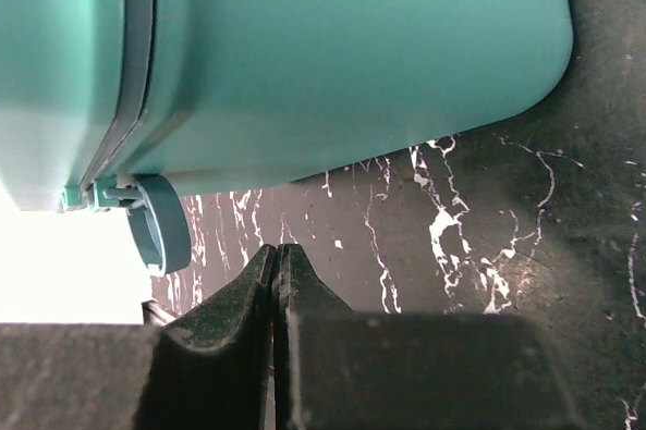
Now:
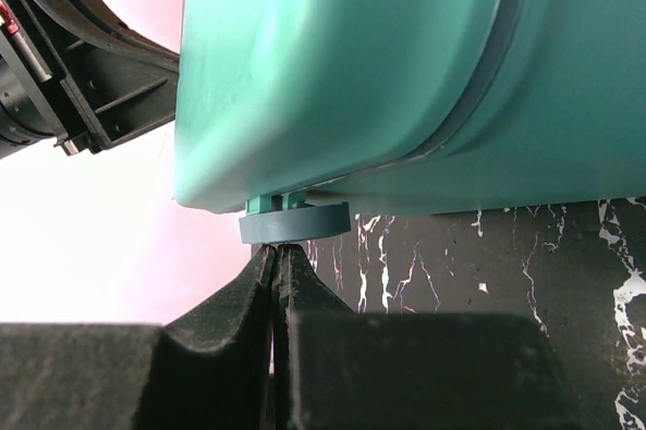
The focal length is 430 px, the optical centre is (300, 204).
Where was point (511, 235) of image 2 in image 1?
[352, 192]
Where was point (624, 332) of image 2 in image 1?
[440, 262]
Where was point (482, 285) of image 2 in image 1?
[337, 243]
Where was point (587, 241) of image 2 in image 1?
[407, 186]
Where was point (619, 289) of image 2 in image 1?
[432, 224]
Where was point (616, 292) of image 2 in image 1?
[431, 228]
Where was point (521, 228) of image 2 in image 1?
[358, 183]
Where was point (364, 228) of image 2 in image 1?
[238, 206]
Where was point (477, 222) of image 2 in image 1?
[326, 184]
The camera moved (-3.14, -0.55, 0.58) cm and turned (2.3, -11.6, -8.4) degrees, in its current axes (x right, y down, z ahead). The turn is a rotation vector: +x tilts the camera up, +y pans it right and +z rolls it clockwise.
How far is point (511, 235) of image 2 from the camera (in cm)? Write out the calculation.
Match in image 1: (352, 192)
Lens distortion: small
Without the rotation = (352, 192) rotated by (-2.3, 11.6, 8.4) degrees = (444, 224)
Disparity in x = 444 − 511 = -67 px
Pixels from centre = 444 − 300 = 144 px
Depth = (focal length × move right − pixels from centre × move ahead) / disparity = (430 × (-3.14) − 144 × 0.58) / (-67) = (-1350.2 − 83.52) / (-67) = -1433.72 / (-67) = 21.4 cm
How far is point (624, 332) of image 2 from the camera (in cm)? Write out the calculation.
Match in image 1: (440, 262)
Lens distortion: small
Without the rotation = (440, 262) rotated by (-2.3, 11.6, 8.4) degrees = (533, 315)
Disparity in x = 533 − 624 = -91 px
Pixels from centre = 533 − 300 = 233 px
Depth = (focal length × move right − pixels from centre × move ahead) / disparity = (430 × (-3.14) − 233 × 0.58) / (-91) = (-1350.2 − 135.14) / (-91) = -1485.34 / (-91) = 16.3 cm
